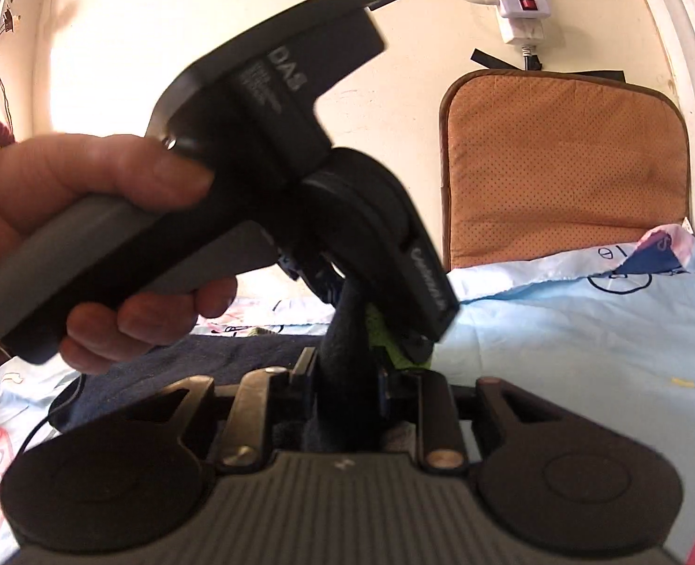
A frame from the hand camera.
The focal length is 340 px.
What's the distance from my viewpoint to point (308, 82) in centimeters? Tell me briefly. Answer: The depth is 10.2 centimeters.
Judging from the image, how far is point (183, 232) from point (589, 41) in centimeters? Tell me briefly. Answer: Best guess: 51.9 centimeters.
From where this photo was taken, how far away is point (183, 232) in centimeters? Tell me briefly. Answer: Its depth is about 11.6 centimeters.
So how far away from us is point (284, 375) in this picture in centimeters? Tell me briefly. Answer: About 9.7 centimeters from the camera.
Is point (500, 286) out past 20 centimeters from the camera? Answer: Yep
